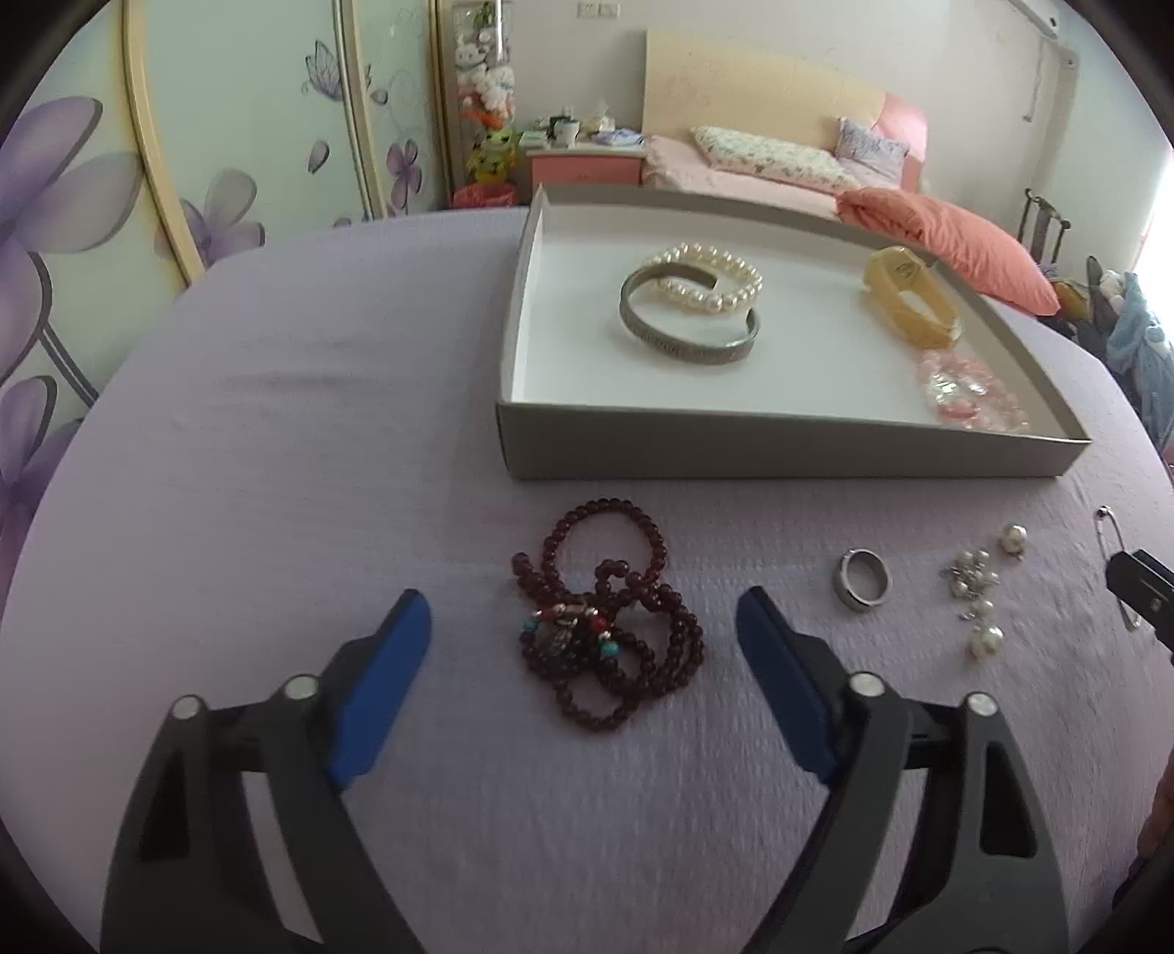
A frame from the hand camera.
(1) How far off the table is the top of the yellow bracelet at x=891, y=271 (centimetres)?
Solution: 3.6
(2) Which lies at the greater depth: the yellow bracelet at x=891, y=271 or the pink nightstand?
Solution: pink nightstand
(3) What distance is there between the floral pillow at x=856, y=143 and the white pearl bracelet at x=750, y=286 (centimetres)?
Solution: 215.0
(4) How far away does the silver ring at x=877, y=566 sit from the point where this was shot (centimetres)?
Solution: 12.9
